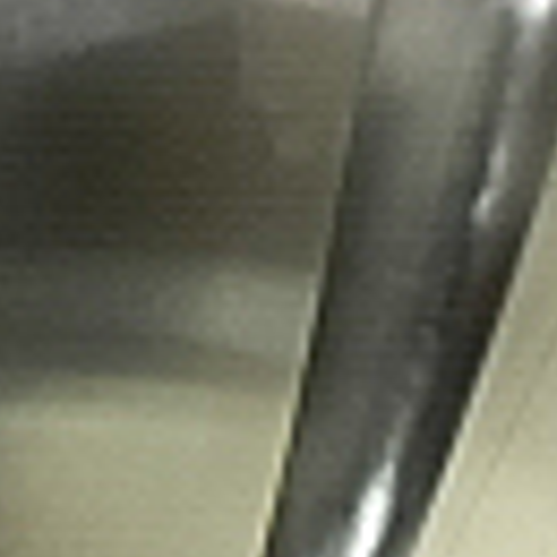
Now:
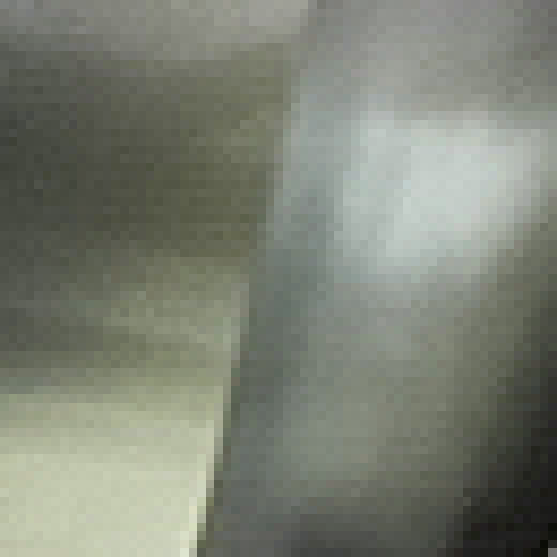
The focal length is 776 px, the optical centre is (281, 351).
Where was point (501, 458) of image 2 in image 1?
on the gripper
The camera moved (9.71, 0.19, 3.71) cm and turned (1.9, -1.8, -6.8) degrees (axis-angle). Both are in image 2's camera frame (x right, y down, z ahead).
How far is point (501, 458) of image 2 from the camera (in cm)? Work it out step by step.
In image 1: it moves with the camera, so can't triangulate
Estimated depth ≈ 6.0 cm
